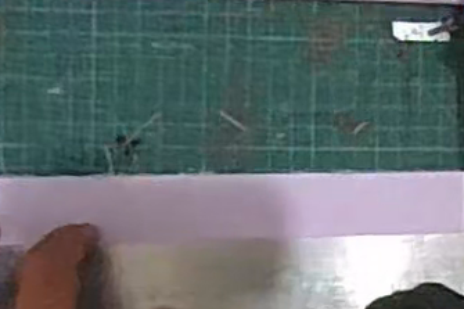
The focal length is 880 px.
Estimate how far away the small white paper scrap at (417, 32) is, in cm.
41.3
